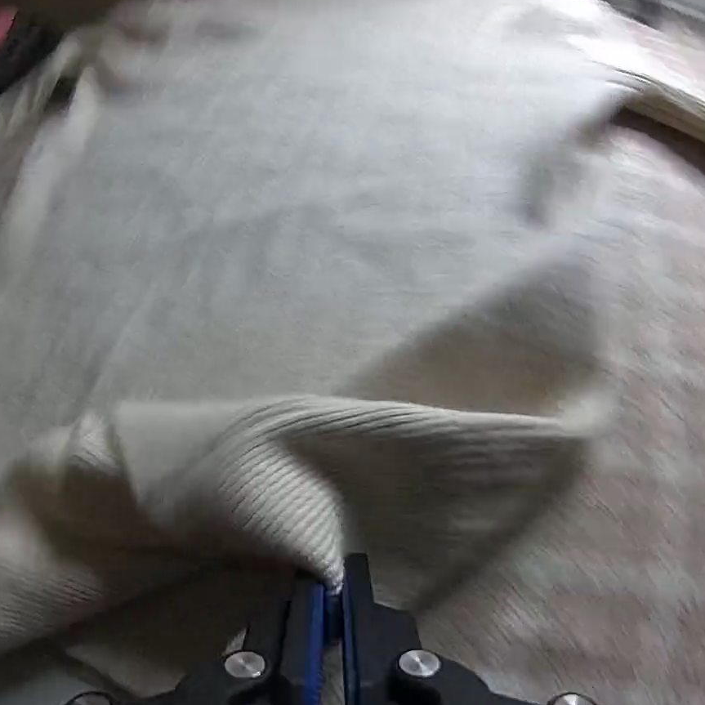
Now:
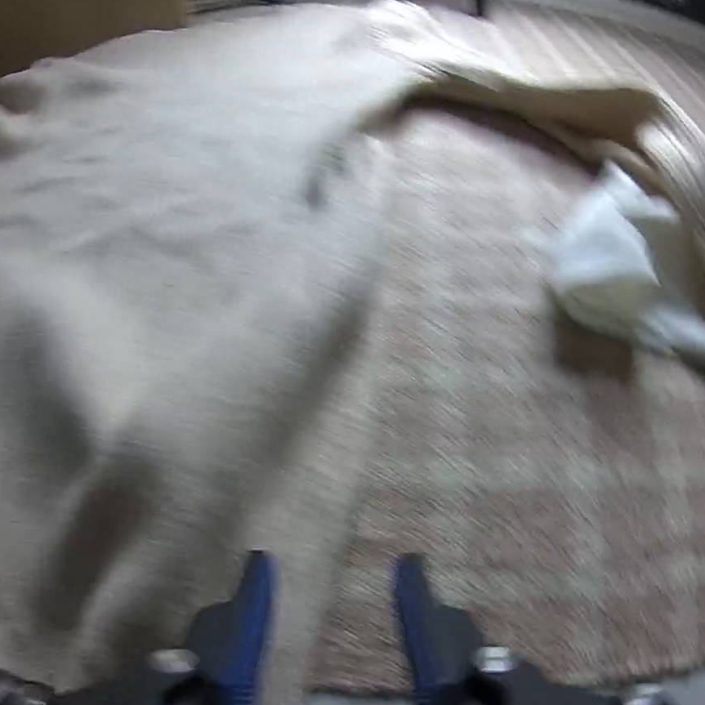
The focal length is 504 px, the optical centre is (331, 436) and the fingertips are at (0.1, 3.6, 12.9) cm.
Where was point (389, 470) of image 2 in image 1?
[614, 573]
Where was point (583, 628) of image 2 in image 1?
out of view
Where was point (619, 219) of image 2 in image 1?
out of view
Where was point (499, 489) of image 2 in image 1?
out of view
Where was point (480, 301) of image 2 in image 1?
[704, 381]
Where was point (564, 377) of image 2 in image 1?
out of view
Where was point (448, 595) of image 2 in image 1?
out of view
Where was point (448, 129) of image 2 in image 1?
[652, 156]
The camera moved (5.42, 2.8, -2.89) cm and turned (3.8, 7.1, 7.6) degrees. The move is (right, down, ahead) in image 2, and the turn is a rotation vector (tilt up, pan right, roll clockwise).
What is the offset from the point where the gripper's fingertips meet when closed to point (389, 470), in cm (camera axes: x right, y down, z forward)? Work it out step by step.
Same point in image 1: (614, 573)
Lens distortion: too large to triangulate
Depth ~ 16.5 cm
Right of the camera = (x - centre x) * depth / focal length = (389 - 331) * 16.5 / 504 = 1.9 cm
Down from the camera = (y - centre y) * depth / focal length = (470 - 436) * 16.5 / 504 = 1.1 cm
From the fingertips = (right, down, depth) - fingertips = (1.9, 1.1, 16.5) - (0.1, 3.6, 12.9) = (1.8, -2.5, 3.6) cm
Between the fingers? no
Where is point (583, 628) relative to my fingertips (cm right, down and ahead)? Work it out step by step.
Same point in image 1: out of view, so can't triangulate
Depth ~ 13.7 cm
Right of the camera ~ 8.0 cm
Down from the camera ~ 6.1 cm
From the fingertips = (right, down, depth) - fingertips = (8.0, 6.1, 13.7) - (0.1, 3.6, 12.9) = (7.9, 2.5, 0.8) cm
Between the fingers? no
